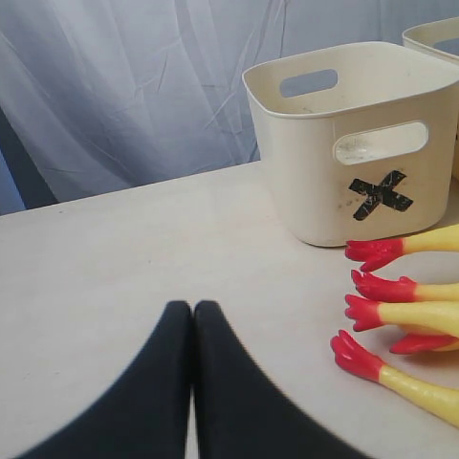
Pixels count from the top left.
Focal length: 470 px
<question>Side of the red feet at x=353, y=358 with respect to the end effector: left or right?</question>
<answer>right</answer>
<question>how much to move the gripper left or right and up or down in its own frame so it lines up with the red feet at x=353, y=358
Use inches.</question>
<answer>right 4.3 inches and down 5.4 inches</answer>
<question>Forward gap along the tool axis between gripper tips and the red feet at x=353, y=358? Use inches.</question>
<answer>about 6.5 inches</answer>
